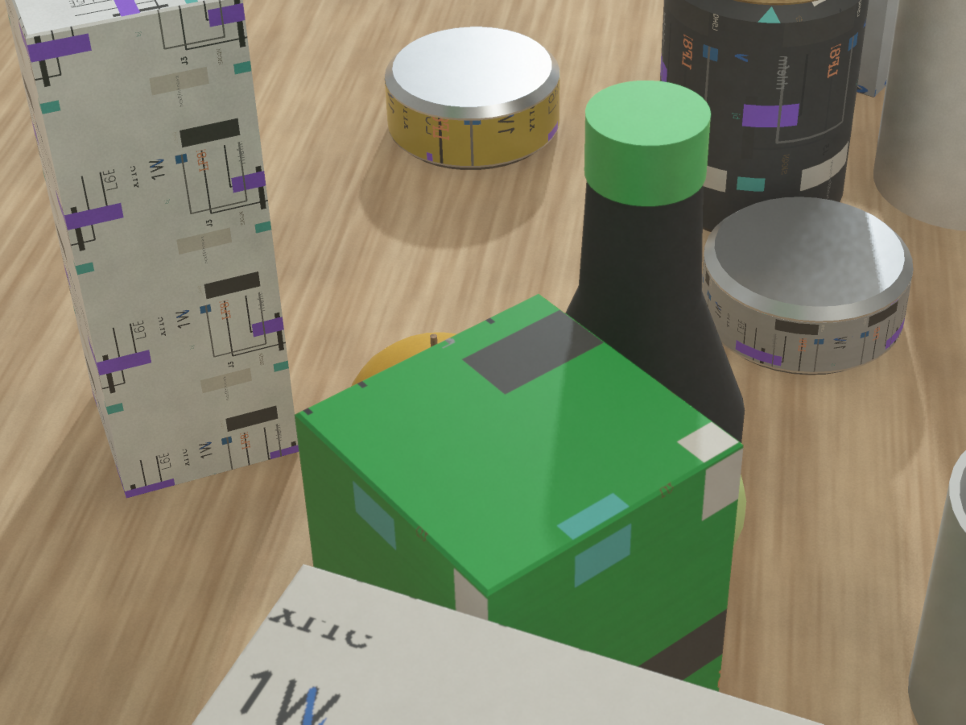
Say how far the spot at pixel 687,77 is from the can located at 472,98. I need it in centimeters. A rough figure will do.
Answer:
~12 cm
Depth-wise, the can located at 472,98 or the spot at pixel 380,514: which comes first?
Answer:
the spot at pixel 380,514
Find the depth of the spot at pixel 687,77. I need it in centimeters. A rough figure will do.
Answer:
~72 cm
